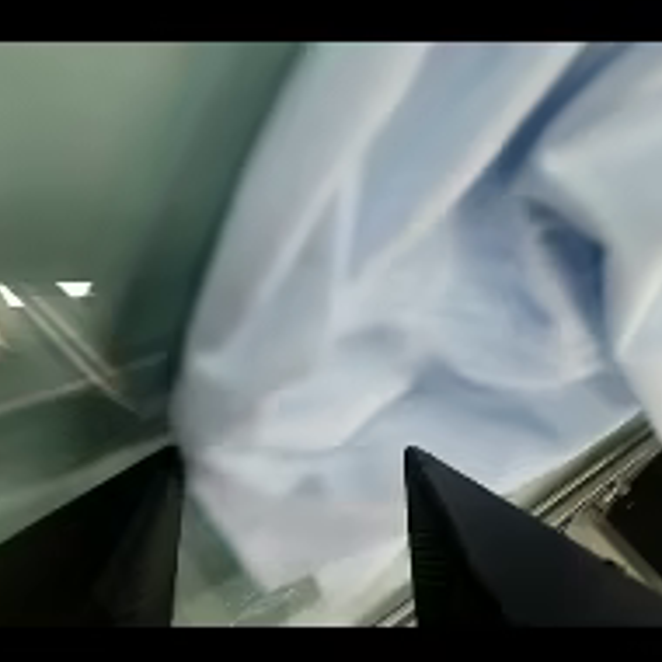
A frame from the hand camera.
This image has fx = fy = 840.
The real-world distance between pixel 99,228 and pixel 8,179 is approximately 2 centimeters.
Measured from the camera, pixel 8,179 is 12 centimeters away.
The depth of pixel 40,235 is 12 centimeters.
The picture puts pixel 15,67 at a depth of 11 centimeters.
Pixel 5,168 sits 11 centimeters from the camera.
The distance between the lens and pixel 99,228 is 13 centimeters.
